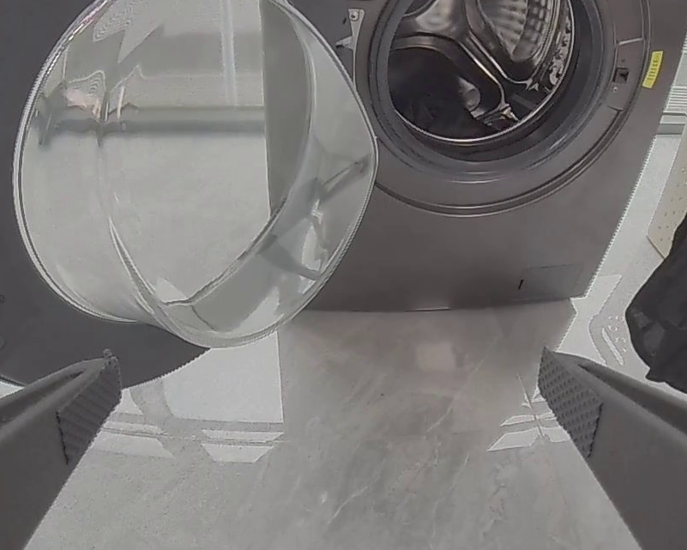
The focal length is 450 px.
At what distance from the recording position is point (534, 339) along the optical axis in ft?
2.61

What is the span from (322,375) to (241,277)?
0.35 meters

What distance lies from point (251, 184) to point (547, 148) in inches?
17.16

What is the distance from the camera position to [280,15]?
0.30 meters

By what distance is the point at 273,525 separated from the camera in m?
0.57

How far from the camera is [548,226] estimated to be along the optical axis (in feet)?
2.27

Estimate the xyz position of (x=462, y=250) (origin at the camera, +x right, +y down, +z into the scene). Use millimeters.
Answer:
(191, -34, 716)

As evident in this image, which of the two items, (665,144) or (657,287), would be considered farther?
(665,144)

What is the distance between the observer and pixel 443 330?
2.650ft

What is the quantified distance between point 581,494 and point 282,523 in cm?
40.8

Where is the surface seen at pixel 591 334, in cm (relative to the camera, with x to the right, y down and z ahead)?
(45.8, 13.0, 80.1)

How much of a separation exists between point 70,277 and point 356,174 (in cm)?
24.7

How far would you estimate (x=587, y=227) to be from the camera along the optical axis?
2.304ft

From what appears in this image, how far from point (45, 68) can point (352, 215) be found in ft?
0.91

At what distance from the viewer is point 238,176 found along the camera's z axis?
14.60 inches

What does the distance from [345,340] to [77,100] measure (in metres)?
0.63

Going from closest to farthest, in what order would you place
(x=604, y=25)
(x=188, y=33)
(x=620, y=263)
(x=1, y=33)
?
(x=1, y=33)
(x=188, y=33)
(x=604, y=25)
(x=620, y=263)

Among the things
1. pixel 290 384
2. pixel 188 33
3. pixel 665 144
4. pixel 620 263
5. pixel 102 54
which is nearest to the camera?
pixel 102 54

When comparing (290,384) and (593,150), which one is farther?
(290,384)

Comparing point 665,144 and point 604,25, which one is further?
point 665,144

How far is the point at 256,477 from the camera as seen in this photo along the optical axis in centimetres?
61.4

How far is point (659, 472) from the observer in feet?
0.22

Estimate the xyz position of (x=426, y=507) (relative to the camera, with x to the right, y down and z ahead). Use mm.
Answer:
(111, 318, 597)
